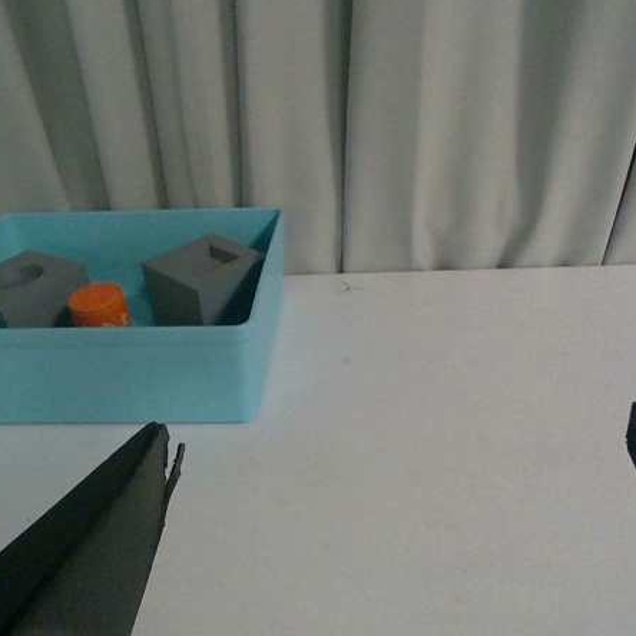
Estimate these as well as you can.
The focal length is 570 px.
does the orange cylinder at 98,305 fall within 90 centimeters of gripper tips yes
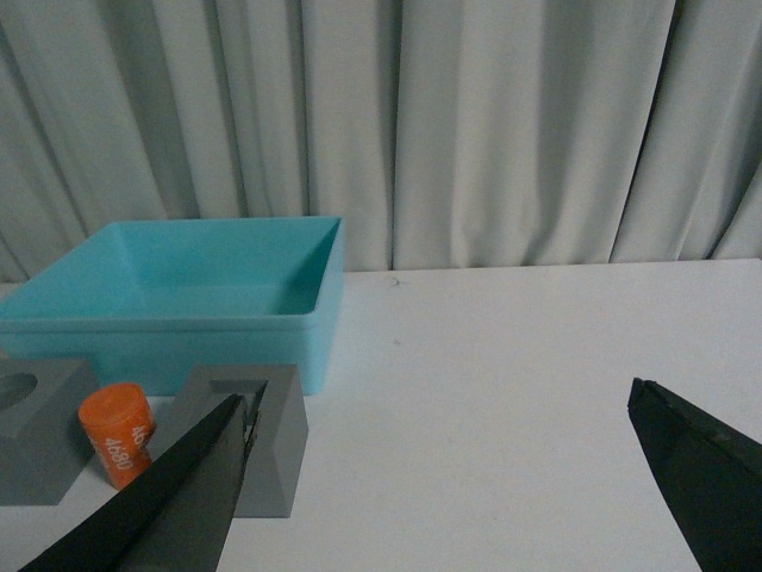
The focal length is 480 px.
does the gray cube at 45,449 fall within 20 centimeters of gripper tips no
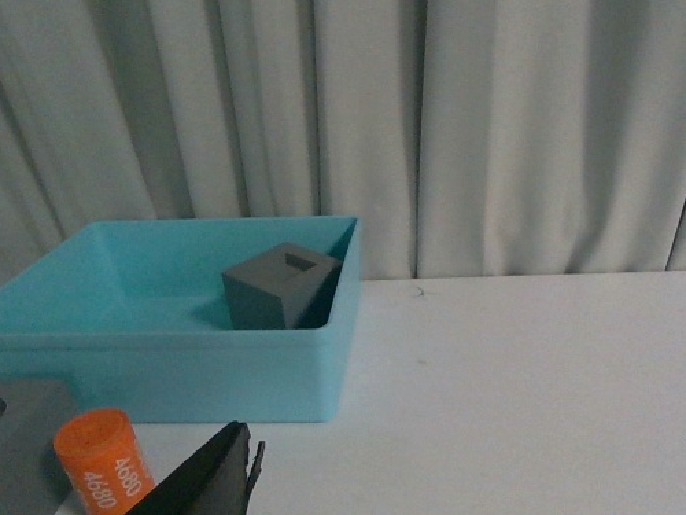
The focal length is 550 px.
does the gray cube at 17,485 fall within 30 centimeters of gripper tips no
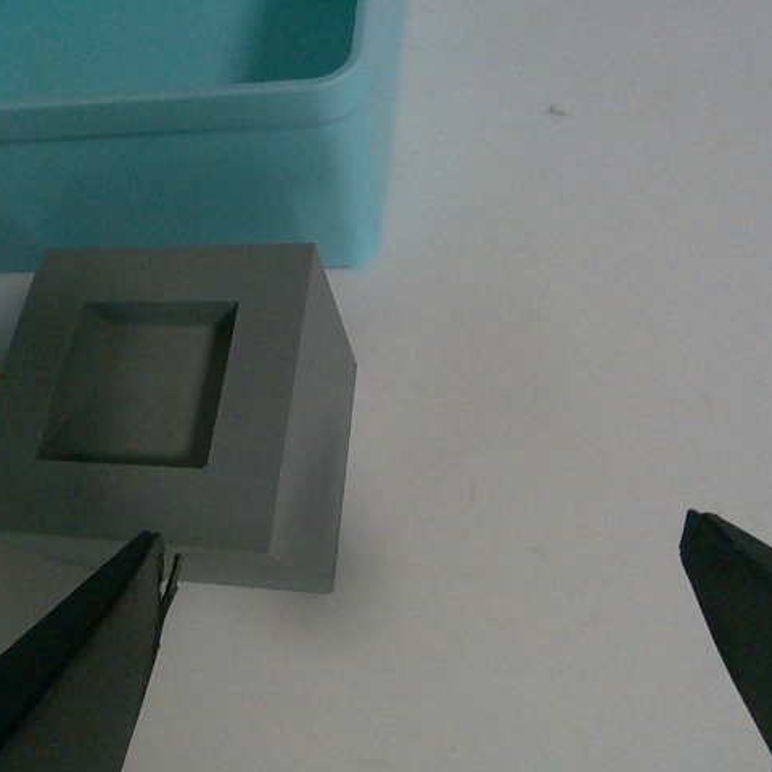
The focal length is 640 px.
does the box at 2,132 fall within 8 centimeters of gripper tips no
